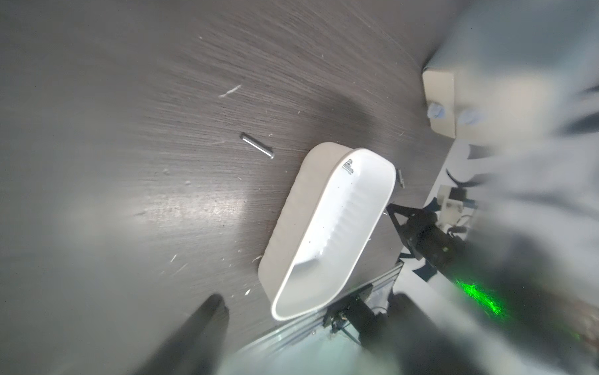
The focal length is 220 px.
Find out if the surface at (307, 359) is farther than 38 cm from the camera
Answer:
yes
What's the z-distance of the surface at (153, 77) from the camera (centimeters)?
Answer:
I'd estimate 16.5 cm.
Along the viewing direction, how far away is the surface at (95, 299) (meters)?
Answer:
About 0.205 m from the camera.
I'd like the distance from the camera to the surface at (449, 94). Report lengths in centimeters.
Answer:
About 36.8 cm.
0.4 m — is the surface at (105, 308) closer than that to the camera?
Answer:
yes
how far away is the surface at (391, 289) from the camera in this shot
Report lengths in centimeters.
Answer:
Approximately 82.0 cm.
